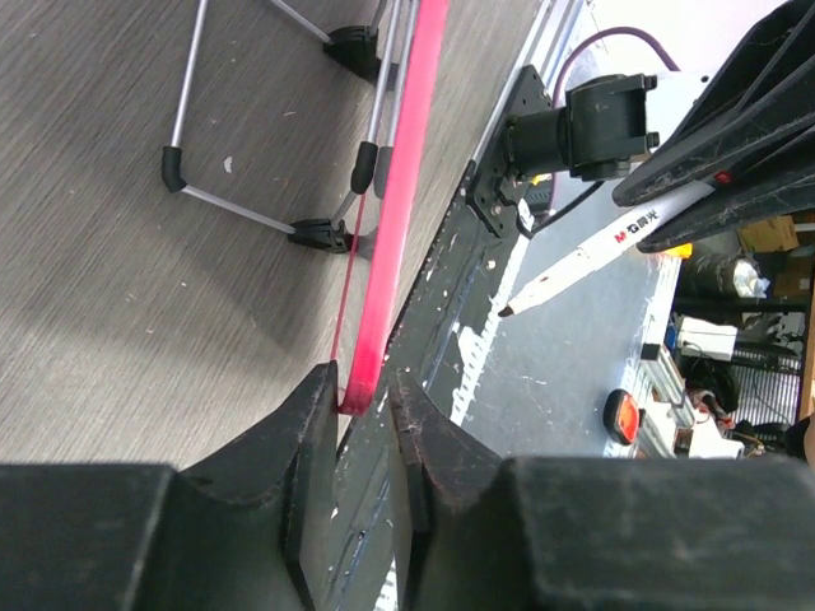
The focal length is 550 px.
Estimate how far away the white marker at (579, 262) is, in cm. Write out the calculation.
Real span ≈ 7.3 cm
Edges: (501, 317), (696, 182)
Apparent span = √((696 - 501)² + (317 - 182)²) = 237 px
Depth = focal length × real span / apparent span = 550 × 7.3 / 237 = 16.9 cm
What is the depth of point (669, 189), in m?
0.170
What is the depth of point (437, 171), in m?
0.506
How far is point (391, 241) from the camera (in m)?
0.123
